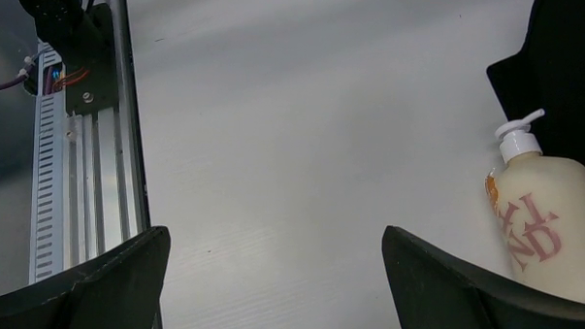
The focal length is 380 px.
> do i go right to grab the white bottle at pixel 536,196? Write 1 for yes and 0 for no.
1
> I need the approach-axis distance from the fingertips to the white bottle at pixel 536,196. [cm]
Something like 10.4 centimetres.
